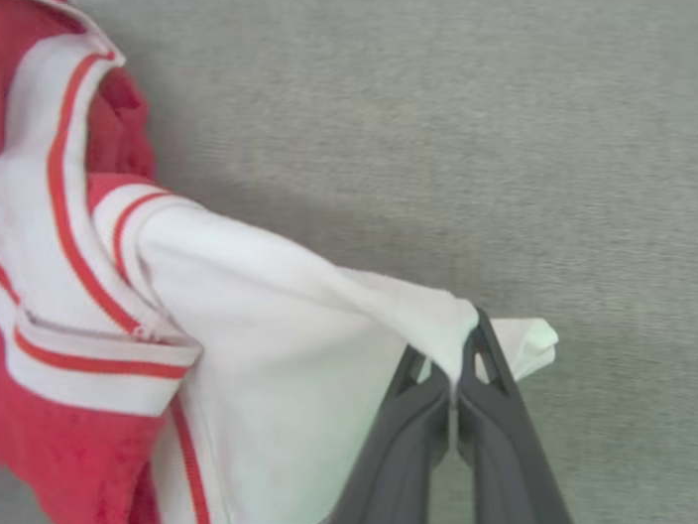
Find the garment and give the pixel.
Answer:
(261, 325)

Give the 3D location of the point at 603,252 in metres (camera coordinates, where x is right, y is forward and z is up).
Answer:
(0.102, 0.184, 0.003)

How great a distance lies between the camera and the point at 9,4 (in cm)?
20.0

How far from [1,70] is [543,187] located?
204 mm

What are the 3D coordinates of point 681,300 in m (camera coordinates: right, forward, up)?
(0.130, 0.175, -0.016)

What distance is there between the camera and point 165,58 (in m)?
0.240

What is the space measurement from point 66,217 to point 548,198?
0.166 metres

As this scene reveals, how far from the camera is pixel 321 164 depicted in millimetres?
210

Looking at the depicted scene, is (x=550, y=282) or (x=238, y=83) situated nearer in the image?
(x=550, y=282)

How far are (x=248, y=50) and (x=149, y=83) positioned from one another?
4.6 centimetres

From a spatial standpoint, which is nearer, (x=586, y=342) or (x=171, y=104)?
(x=586, y=342)

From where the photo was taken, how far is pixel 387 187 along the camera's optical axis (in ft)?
0.666

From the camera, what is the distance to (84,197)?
15.8 centimetres

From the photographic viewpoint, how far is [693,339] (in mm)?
171

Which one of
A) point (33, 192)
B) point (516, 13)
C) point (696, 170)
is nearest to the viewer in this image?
point (33, 192)

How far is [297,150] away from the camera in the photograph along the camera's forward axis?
214 mm

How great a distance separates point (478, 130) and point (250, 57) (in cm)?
11.1

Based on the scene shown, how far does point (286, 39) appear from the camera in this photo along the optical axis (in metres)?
0.235
